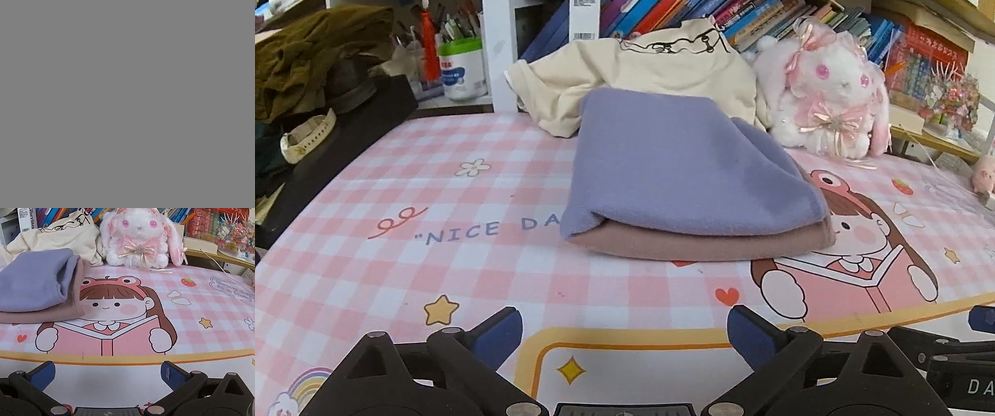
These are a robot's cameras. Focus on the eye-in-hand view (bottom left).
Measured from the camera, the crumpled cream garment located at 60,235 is 40cm away.
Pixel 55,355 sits 19cm from the camera.
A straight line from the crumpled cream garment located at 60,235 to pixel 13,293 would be 26cm long.
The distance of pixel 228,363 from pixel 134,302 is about 18cm.
